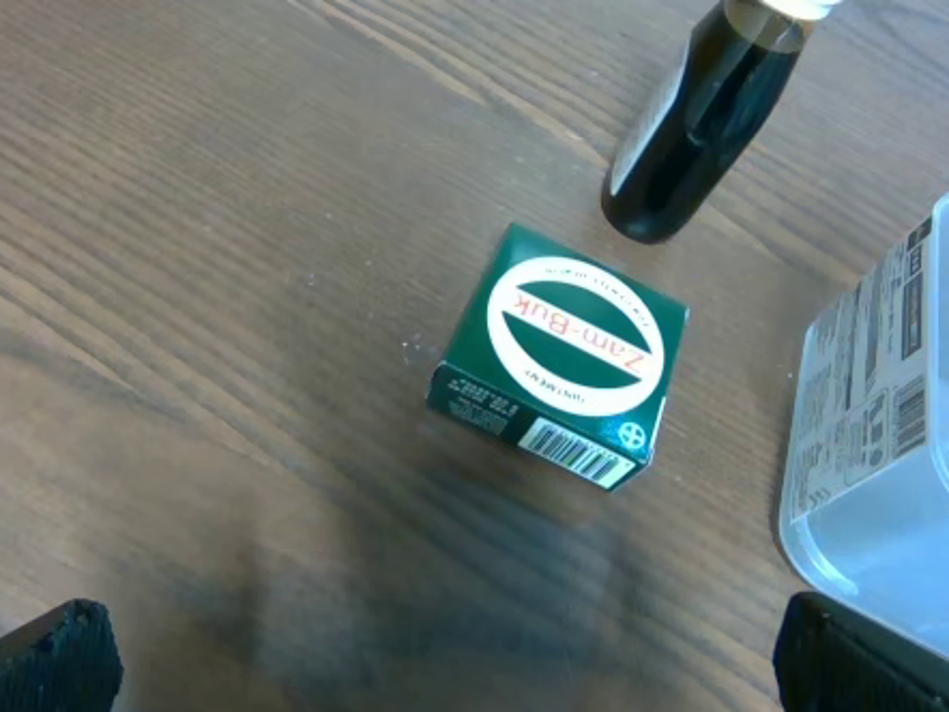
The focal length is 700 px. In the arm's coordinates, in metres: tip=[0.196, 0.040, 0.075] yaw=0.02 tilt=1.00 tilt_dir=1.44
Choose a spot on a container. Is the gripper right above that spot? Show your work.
Container: pixel (947, 505)
Spot straight below the gripper: (339, 702)
Offset right in the picture ~ 0.130 m
Offset up in the picture ~ 0.039 m
Picture right, in the arm's axes = (cos(yaw), sin(yaw)) = (cos(0.02), sin(0.02)) = (1.000, 0.020)
Picture up, in the arm's axes = (-sin(yaw), cos(yaw)) = (-0.020, 1.000)
Move = offset right * picture right + offset up * picture up = 0.130 * (1.000, 0.020) + 0.039 * (-0.020, 1.000) = (0.129, 0.042) m
New position = tip + move = (0.196, 0.040) + (0.129, 0.042) = (0.325, 0.082) m
Length of the move = sqrt(0.129**2 + 0.042**2) = 0.136 m
Lined up (within 0.02 m)? 0.136 >= 0.02, so no
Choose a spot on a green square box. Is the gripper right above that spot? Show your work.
Green square box: pixel (557, 365)
Spot straight below the gripper: (339, 702)
Offset right in the picture ~ 0.052 m
Offset up in the picture ~ 0.088 m
Picture right, in the arm's axes = (cos(yaw), sin(yaw)) = (cos(0.02), sin(0.02)) = (1.000, 0.020)
Picture up, in the arm's axes = (-sin(yaw), cos(yaw)) = (-0.020, 1.000)
Move = offset right * picture right + offset up * picture up = 0.052 * (1.000, 0.020) + 0.088 * (-0.020, 1.000) = (0.050, 0.089) m
New position = tip + move = (0.196, 0.040) + (0.050, 0.089) = (0.246, 0.129) m
Length of the move = sqrt(0.050**2 + 0.089**2) = 0.102 m
Lined up (within 0.02 m)? 0.102 >= 0.02, so no
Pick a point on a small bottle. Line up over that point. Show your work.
Small bottle: pixel (713, 99)
Spot straight below the gripper: (339, 702)
Offset right in the picture ~ 0.095 m
Offset up in the picture ~ 0.168 m
Picture right, in the arm's axes = (cos(yaw), sin(yaw)) = (cos(0.02), sin(0.02)) = (1.000, 0.020)
Picture up, in the arm's axes = (-sin(yaw), cos(yaw)) = (-0.020, 1.000)
Move = offset right * picture right + offset up * picture up = 0.095 * (1.000, 0.020) + 0.168 * (-0.020, 1.000) = (0.092, 0.170) m
New position = tip + move = (0.196, 0.040) + (0.092, 0.170) = (0.288, 0.210) m
Length of the move = sqrt(0.092**2 + 0.170**2) = 0.193 m
Lined up already (within 0.02 m)? 0.193 >= 0.02, so no
